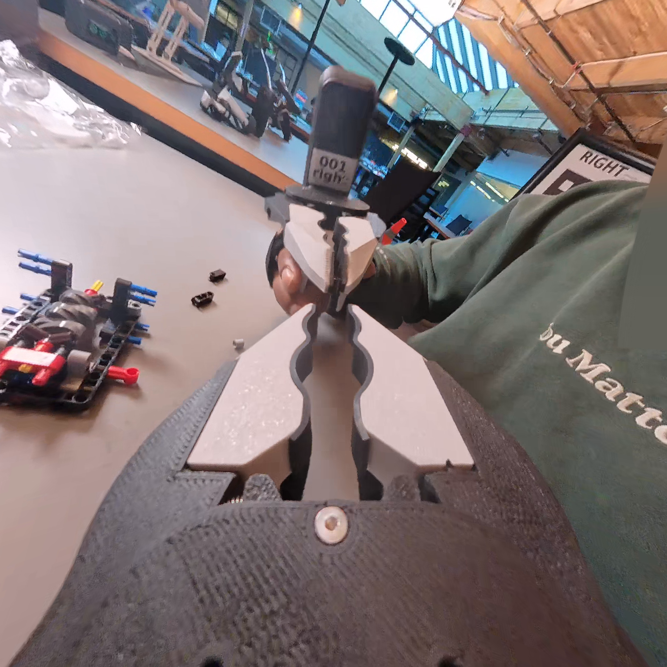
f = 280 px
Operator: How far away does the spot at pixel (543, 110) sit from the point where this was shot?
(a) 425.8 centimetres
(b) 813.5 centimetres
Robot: (a)
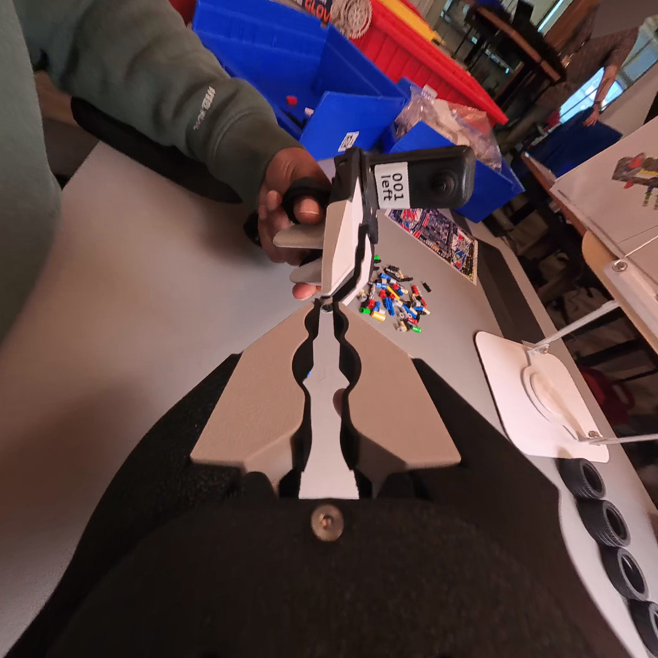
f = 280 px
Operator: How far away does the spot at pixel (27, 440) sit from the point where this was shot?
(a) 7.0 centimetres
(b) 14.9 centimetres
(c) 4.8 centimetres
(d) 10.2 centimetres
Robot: (b)
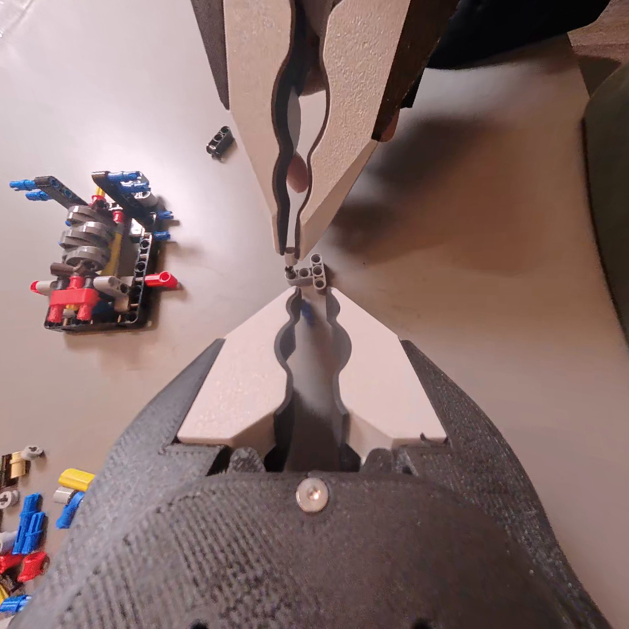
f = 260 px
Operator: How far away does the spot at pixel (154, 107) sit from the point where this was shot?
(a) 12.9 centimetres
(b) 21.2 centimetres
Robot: (b)
